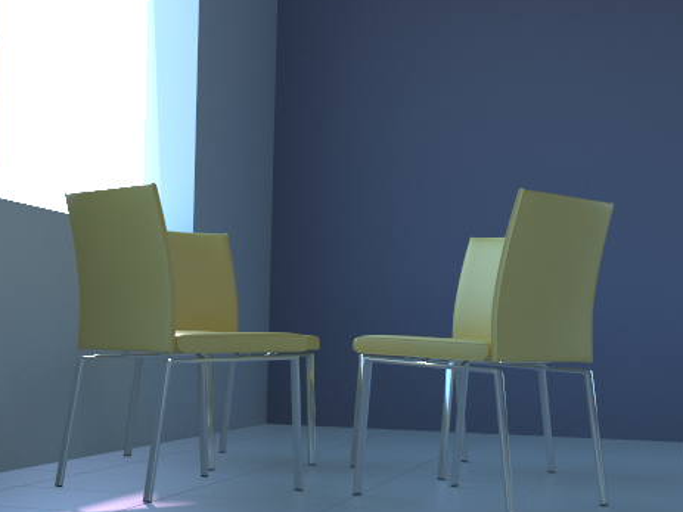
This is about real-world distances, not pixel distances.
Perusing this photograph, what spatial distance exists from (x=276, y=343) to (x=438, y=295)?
249 cm

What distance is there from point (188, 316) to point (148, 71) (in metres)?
1.23

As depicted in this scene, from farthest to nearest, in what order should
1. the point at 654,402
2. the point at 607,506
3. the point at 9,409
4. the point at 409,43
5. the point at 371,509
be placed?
1. the point at 409,43
2. the point at 654,402
3. the point at 9,409
4. the point at 607,506
5. the point at 371,509

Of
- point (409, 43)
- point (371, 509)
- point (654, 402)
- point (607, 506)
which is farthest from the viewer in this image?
point (409, 43)

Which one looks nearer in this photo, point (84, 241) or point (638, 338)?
point (84, 241)

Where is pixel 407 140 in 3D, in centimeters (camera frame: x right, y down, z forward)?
(28, -48, 559)

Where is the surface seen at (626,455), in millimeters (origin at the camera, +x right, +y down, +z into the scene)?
(982, 688, 4511)

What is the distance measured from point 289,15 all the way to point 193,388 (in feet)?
6.05

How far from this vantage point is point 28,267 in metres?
3.51

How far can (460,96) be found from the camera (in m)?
5.55

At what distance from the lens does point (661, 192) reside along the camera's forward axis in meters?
5.33

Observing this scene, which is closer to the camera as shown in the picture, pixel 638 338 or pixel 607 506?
pixel 607 506

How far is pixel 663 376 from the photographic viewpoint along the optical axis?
5272 millimetres

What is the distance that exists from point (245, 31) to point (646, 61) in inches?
63.7

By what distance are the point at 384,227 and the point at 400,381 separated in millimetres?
655

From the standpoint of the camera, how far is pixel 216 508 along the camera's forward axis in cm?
277

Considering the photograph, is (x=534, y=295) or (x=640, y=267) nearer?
(x=534, y=295)

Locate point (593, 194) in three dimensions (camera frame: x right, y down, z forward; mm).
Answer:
(1024, -248, 5390)

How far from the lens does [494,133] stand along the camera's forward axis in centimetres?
551

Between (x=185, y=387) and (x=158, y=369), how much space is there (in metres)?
0.27

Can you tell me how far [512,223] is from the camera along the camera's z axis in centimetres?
282

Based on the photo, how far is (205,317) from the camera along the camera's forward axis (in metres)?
4.04

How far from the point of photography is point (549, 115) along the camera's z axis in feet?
17.9
